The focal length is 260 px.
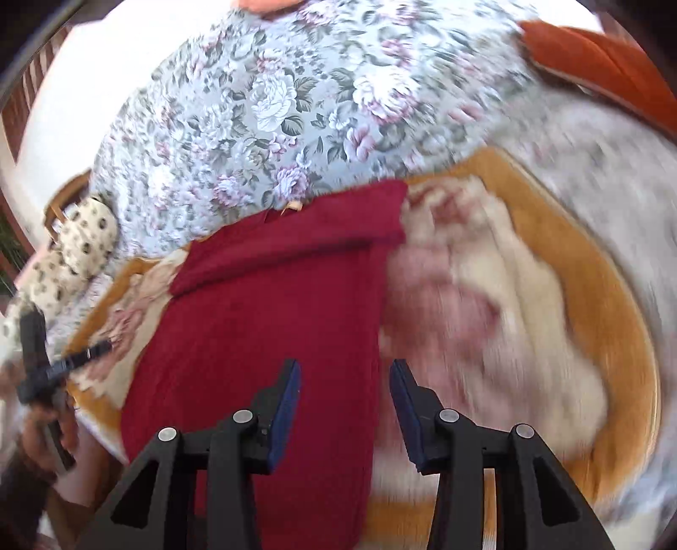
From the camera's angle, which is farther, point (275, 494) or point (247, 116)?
point (247, 116)

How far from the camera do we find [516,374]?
0.140m

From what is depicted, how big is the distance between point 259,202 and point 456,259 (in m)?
0.418

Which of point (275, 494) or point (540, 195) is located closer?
point (275, 494)

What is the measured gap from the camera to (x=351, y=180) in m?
0.440

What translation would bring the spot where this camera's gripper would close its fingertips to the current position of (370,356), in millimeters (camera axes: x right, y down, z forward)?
(20, 4, 54)

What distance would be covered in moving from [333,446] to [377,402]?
4.2cm

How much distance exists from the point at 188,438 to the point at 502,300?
8.48 inches

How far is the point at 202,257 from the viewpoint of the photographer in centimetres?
43.3

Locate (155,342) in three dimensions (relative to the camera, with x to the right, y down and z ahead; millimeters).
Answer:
(-267, 62, 306)

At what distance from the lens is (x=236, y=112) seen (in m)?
0.417

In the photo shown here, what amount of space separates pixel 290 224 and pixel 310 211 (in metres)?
0.038

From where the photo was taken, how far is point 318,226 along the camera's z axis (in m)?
0.349

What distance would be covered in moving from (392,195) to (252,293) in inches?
8.63

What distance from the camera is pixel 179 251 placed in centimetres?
55.1

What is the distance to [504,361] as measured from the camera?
14.9 centimetres

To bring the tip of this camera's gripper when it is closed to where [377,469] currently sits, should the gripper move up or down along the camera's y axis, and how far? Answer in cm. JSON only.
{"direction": "down", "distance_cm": 6.9}

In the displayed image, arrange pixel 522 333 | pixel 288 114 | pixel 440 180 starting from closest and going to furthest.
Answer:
pixel 522 333, pixel 440 180, pixel 288 114

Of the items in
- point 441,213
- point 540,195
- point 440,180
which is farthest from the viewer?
point 440,180

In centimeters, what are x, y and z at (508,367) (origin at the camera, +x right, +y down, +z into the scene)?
(11.2, 4.5, 14.5)

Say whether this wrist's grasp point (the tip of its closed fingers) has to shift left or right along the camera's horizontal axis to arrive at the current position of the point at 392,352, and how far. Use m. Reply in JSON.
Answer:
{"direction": "right", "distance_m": 0.036}

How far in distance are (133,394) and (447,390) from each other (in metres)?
0.369

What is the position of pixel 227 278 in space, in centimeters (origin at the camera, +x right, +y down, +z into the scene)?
(-15.9, -3.0, 34.3)

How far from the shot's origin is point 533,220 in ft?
0.658

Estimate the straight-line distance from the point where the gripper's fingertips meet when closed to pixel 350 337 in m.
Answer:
0.073

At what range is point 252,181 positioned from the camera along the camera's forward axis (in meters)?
0.472

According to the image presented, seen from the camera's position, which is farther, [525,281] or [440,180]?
[440,180]
